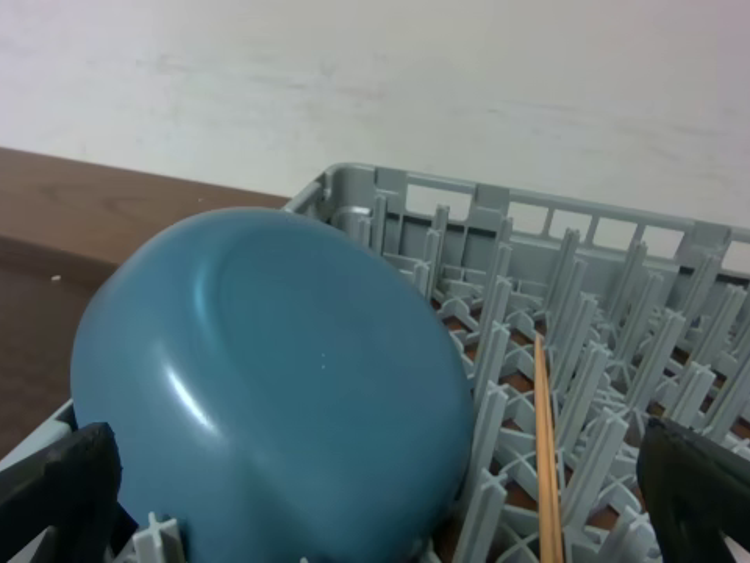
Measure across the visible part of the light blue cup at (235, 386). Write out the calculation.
Real size ≈ 17.2 cm
Edges: (72, 386), (467, 386)
Size in the image = 467 - 72 = 395 px
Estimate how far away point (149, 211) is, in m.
0.572
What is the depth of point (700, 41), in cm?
48.0
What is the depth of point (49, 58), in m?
0.633
